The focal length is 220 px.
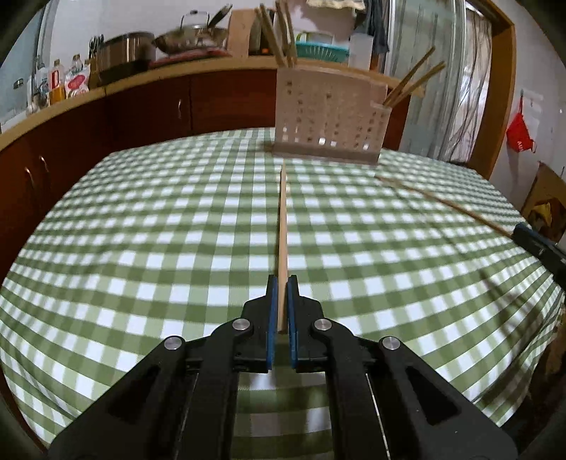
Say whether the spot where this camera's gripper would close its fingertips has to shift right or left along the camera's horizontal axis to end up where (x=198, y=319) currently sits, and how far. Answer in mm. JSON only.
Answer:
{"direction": "left", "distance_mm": 55}

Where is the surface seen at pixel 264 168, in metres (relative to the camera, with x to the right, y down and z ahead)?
(-0.026, -0.083, 0.296)

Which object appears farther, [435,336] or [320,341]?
[435,336]

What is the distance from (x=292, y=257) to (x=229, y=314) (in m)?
0.068

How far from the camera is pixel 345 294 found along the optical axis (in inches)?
5.86

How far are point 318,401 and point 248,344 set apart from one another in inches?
2.58

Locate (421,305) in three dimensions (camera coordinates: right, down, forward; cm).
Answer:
(11.0, 6.1, 14.1)

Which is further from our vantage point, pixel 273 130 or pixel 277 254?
pixel 273 130

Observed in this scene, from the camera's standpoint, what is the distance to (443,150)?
4.327 ft

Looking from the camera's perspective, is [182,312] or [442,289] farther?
[442,289]

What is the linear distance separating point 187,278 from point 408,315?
168 mm

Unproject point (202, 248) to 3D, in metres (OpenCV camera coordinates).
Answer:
(-0.067, 0.016, 0.174)

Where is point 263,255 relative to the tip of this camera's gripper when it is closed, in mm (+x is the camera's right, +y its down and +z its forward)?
(-16, -13, 43)

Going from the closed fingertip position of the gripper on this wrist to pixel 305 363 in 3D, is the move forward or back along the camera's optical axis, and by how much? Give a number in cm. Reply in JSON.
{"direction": "back", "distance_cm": 6.6}

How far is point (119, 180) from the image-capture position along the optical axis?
0.261 meters

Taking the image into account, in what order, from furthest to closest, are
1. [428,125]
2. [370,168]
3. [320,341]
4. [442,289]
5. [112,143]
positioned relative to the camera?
[428,125]
[112,143]
[370,168]
[442,289]
[320,341]

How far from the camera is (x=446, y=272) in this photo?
0.165 metres

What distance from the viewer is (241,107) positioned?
1.950 ft

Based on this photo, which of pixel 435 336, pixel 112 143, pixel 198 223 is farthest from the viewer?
pixel 112 143

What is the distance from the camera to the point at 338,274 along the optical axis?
0.162 meters

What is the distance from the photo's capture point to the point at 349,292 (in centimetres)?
15.0

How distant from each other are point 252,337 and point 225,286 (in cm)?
8.1

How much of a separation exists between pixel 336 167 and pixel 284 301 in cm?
25.4

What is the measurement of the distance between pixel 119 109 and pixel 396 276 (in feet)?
2.969

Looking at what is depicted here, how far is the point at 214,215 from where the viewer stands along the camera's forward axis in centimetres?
21.0

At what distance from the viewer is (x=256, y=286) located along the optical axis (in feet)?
0.495

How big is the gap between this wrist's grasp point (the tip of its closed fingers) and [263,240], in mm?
65
